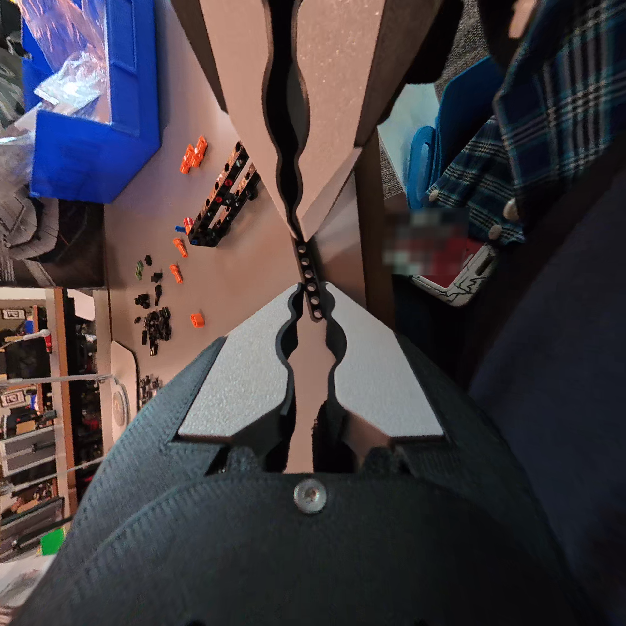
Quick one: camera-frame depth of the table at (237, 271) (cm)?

About 21.7 centimeters

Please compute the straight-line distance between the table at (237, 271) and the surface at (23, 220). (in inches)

About 20.6 inches

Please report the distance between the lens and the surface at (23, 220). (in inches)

About 18.1 inches

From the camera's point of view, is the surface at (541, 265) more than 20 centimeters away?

No

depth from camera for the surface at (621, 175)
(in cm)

About 8.2 centimeters

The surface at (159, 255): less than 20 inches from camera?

Yes

